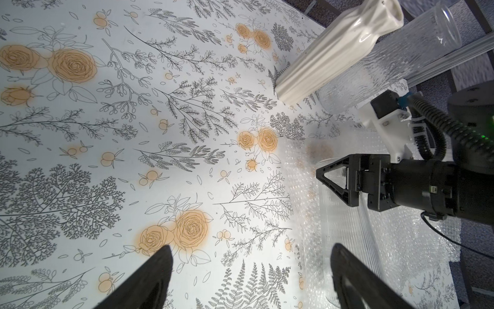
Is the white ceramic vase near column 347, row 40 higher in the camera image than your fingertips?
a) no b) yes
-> b
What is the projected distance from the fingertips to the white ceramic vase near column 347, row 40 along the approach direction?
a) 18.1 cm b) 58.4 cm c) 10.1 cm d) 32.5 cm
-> a
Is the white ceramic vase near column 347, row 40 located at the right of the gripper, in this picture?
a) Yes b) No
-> a
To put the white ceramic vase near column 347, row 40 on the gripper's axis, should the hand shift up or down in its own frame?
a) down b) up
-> b
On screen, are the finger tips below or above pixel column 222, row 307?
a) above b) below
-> a
